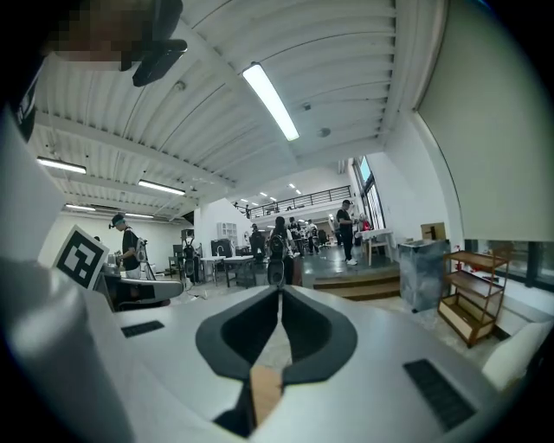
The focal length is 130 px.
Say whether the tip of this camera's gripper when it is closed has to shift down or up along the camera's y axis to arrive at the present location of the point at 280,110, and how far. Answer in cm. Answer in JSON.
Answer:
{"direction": "up", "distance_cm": 133.4}

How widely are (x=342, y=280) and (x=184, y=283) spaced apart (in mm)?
4356

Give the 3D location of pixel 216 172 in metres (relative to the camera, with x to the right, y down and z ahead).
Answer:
(-1.432, -1.153, 2.731)

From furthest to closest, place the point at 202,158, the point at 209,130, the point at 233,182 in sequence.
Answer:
the point at 233,182, the point at 202,158, the point at 209,130

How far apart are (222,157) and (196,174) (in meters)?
0.743

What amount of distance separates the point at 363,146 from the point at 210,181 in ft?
11.486

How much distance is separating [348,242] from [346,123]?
2.513 m

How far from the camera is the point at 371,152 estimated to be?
2.190m

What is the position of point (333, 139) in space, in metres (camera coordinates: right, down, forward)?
(1.063, -1.640, 2.228)

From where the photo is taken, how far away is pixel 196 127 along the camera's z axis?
5.013 feet

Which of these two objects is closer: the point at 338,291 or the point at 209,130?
the point at 209,130

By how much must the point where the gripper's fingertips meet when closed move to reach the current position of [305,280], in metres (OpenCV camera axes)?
(0.562, 1.163, 2.503)

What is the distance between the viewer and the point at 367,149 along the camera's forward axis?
2205 mm

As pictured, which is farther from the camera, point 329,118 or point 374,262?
point 374,262

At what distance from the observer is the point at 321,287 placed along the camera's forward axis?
2162 millimetres

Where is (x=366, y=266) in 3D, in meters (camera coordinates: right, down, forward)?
(1.839, 0.911, 2.417)

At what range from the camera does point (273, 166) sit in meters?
3.017

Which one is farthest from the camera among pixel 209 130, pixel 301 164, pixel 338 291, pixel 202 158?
pixel 301 164

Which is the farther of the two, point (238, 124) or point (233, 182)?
point (233, 182)

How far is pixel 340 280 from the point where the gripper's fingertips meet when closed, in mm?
2499

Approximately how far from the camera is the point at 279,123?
1422 mm

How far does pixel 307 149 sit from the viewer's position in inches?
98.36

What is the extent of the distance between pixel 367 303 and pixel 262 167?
10.966ft

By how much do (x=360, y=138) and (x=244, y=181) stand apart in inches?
116.22

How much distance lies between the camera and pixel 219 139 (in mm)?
1900

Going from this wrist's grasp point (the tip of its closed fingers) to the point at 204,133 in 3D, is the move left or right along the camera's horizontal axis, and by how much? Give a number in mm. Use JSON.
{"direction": "left", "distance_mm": 1181}

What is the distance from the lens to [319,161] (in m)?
2.610
